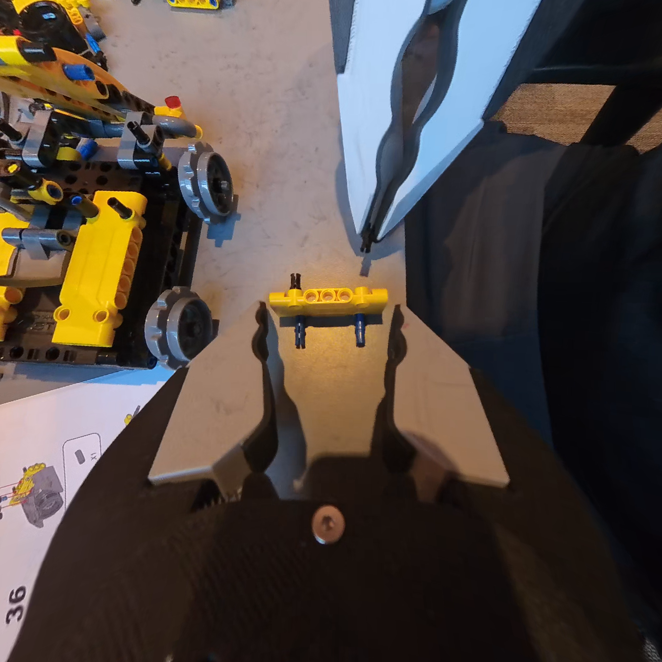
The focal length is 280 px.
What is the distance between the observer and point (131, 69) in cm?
19.9

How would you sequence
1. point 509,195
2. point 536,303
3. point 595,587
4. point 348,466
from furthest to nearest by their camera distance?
point 509,195 → point 536,303 → point 348,466 → point 595,587

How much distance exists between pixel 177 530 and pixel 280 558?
0.019 meters

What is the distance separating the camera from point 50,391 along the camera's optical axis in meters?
0.148

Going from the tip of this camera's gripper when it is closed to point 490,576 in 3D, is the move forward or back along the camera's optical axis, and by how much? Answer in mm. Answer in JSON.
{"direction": "back", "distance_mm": 108}

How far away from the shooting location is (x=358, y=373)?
5.81 inches

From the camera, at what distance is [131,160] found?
0.135 m

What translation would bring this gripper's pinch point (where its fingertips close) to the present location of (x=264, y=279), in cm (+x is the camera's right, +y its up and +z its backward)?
(-3.8, 1.5, -0.8)

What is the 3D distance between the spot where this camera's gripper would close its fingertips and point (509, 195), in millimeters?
223

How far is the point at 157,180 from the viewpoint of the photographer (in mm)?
145

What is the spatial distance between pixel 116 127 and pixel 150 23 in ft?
0.398

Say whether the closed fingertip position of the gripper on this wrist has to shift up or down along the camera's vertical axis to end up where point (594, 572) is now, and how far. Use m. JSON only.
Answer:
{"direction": "down", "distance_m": 0.056}

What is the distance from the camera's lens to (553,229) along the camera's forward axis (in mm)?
233

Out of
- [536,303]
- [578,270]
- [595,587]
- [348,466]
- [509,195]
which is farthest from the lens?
[509,195]

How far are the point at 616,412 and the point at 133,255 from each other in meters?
0.285

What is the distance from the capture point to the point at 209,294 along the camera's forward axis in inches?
6.27

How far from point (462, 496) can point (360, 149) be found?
13.1 cm

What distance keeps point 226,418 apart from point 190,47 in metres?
0.274

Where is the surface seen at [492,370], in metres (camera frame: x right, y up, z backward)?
(0.128, -0.031, -0.221)

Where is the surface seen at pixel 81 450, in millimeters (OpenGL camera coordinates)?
(-126, -61, -140)

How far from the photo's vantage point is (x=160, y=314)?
116mm

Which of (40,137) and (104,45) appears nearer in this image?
(40,137)

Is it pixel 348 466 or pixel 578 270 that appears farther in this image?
pixel 578 270

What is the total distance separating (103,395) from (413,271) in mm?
241

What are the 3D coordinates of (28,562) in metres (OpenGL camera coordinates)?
(-0.140, -0.107, -0.129)

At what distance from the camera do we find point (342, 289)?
13.3cm

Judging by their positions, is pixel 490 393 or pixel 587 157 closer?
pixel 490 393
